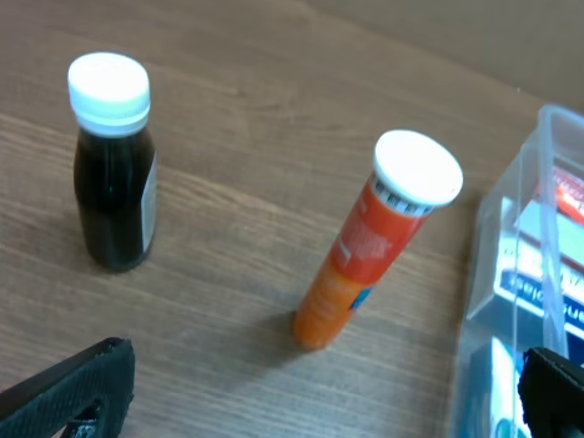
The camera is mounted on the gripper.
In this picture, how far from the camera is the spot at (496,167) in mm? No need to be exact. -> 405 mm
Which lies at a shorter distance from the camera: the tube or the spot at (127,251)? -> The tube
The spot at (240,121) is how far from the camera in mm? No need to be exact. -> 346 mm
